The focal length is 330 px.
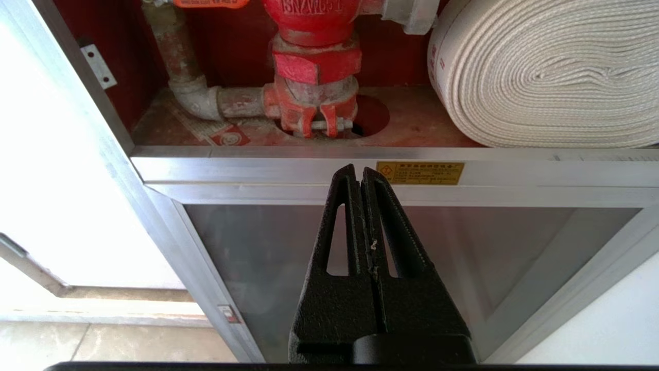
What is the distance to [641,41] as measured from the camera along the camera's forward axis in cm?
28.6

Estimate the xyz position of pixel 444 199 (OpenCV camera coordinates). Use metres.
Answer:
(0.134, 0.017, 0.390)

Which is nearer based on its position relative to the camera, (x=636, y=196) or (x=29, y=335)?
(x=636, y=196)

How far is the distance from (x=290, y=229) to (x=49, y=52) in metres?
0.30

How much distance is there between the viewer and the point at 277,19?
301 mm

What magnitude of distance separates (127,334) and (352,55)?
1.30 metres

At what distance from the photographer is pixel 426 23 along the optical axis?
304mm

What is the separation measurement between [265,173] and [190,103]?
0.410ft

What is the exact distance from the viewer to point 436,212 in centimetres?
41.0

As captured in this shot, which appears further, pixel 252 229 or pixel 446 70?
pixel 252 229

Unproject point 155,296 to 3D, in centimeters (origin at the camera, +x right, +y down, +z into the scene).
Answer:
(-56.4, 36.3, 107.8)

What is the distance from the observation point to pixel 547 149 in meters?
0.35

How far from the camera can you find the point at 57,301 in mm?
1108

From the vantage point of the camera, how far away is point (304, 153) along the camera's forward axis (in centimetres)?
36.0

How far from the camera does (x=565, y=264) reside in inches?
18.92

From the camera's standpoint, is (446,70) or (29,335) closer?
(446,70)

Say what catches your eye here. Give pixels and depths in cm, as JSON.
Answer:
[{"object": "white hose", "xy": [551, 72], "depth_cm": 31.6}]

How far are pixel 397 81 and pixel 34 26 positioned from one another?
0.38m
